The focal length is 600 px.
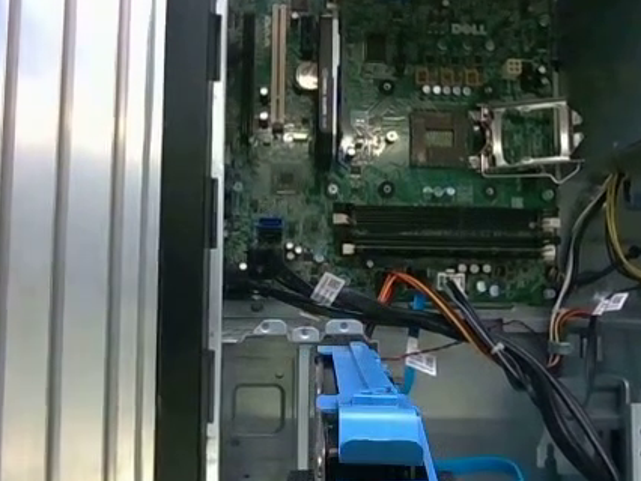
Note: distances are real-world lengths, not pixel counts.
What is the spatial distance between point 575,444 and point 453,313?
0.331 ft

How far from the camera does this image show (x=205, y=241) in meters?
0.262

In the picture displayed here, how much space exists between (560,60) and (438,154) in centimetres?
11.9

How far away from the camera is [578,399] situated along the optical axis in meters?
0.354

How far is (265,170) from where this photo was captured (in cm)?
42.4

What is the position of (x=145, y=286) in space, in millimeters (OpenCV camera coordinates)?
(-126, 33, 429)

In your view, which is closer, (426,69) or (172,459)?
(172,459)

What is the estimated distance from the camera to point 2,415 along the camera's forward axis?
0.412 m

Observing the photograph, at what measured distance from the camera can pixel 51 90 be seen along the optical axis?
44.3cm

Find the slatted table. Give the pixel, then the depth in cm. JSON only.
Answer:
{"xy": [32, 352], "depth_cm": 41.8}

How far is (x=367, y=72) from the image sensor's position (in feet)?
1.434

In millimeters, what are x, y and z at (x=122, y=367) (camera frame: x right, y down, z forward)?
(-140, 90, 419)

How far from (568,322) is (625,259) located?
57mm

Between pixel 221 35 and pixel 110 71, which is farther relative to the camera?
pixel 110 71

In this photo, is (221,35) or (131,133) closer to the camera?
(221,35)

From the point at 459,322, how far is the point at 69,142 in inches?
11.95

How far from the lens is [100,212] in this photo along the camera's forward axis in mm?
433

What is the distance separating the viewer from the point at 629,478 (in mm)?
271
